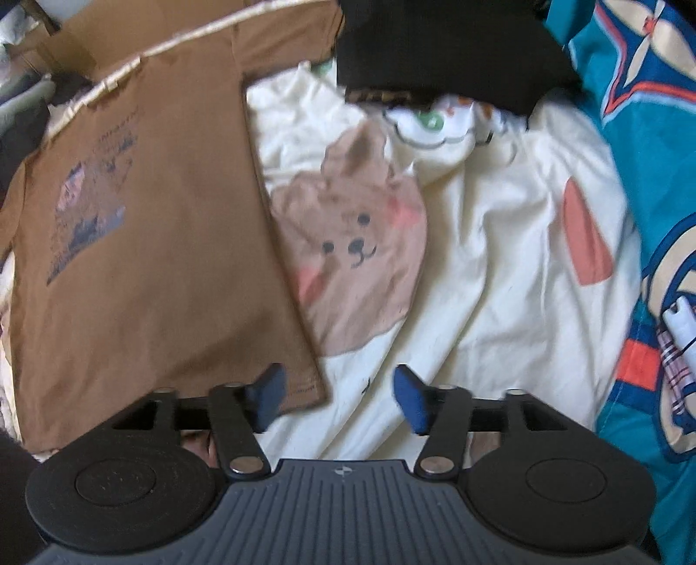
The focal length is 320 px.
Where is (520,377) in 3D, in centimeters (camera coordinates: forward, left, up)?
(22.5, -14.0, -6.6)

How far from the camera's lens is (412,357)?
0.250 metres

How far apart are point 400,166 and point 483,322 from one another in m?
0.148

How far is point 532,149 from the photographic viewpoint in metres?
0.270

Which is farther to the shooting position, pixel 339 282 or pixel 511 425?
pixel 339 282

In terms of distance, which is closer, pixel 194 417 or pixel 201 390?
pixel 194 417

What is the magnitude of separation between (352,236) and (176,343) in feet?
0.647

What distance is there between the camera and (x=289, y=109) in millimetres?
321

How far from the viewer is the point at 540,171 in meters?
0.260

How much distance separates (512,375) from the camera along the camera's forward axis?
22.7 centimetres

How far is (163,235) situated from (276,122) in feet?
0.588

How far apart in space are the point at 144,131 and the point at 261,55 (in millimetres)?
206

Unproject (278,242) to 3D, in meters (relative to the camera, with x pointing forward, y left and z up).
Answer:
(0.292, 0.062, 0.048)

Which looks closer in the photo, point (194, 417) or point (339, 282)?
point (194, 417)

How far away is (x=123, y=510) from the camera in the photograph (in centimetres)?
3.6

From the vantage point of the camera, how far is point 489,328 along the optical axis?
0.237 metres

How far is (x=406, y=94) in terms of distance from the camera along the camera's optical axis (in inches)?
11.19

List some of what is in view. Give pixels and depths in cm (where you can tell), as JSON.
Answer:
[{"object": "T-shirt", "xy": [152, 244], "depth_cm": 30.7}, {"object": "bedspread", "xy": [492, 270], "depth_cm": 25.0}, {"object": "patterned quilt", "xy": [653, 144]}]
